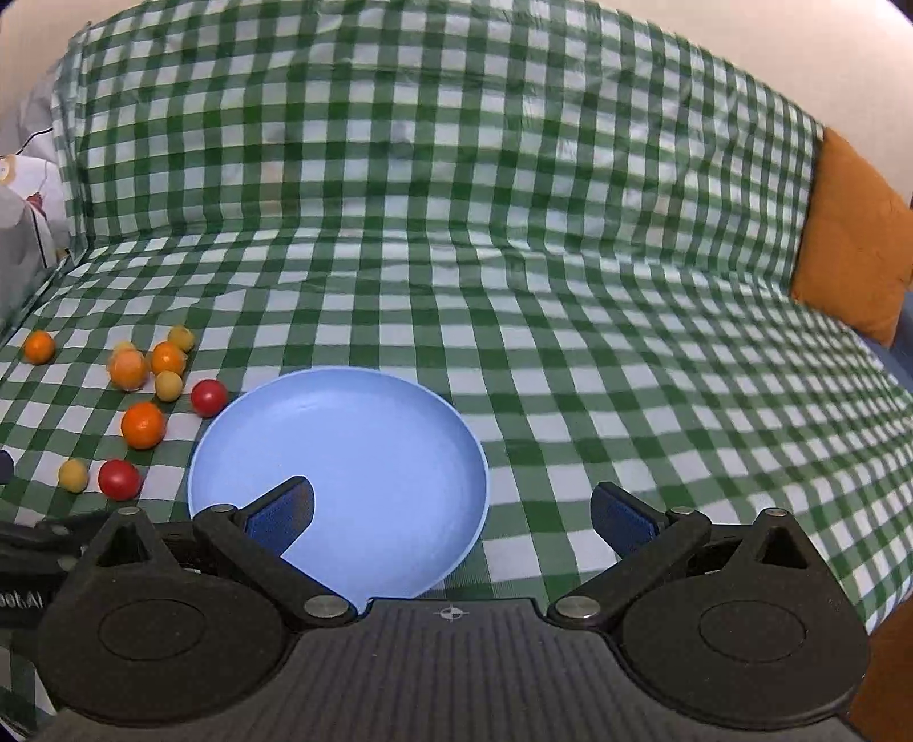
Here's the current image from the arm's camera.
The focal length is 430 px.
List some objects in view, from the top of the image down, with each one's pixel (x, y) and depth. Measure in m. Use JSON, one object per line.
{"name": "small yellow fruit", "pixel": [181, 336], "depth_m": 0.336}
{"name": "orange fruit", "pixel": [166, 355], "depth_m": 0.307}
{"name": "orange fruit", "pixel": [128, 369], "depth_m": 0.286}
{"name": "small yellow fruit", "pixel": [168, 384], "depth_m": 0.292}
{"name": "red fruit", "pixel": [208, 398], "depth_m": 0.283}
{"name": "orange fruit", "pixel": [143, 425], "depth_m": 0.245}
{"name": "red fruit", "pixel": [117, 479], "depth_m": 0.207}
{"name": "blue plate", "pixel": [399, 481], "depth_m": 0.273}

